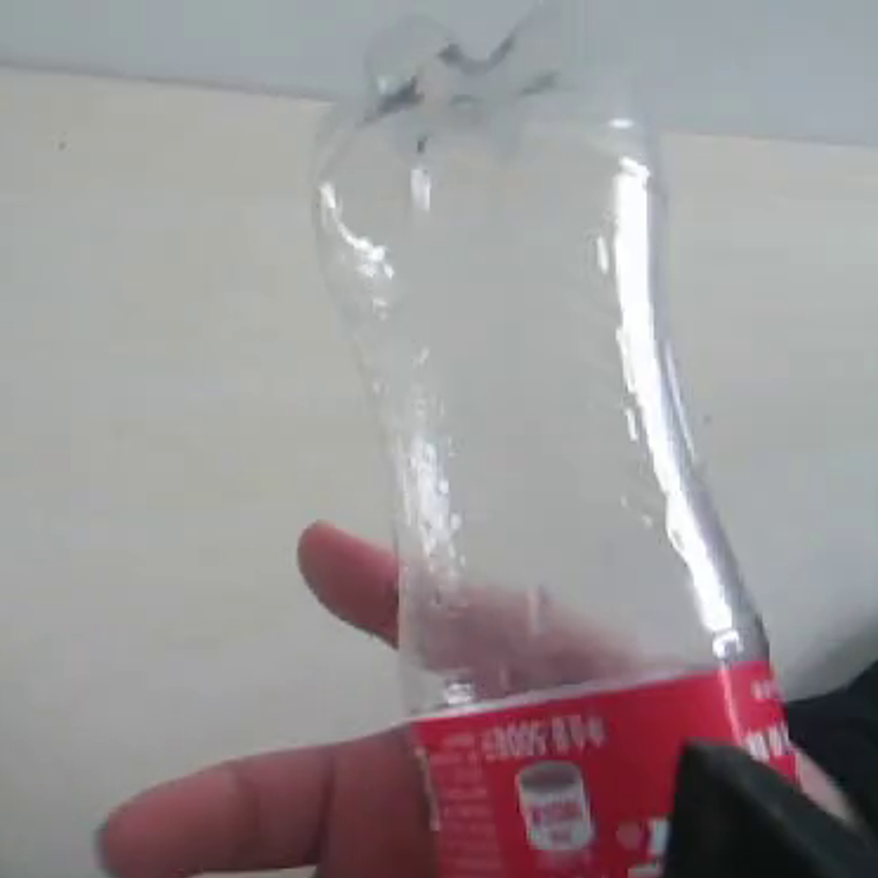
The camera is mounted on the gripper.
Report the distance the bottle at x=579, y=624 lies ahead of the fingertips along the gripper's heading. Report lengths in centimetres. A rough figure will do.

Approximately 4 centimetres

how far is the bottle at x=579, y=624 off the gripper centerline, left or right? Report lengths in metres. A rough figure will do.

0.03 metres right

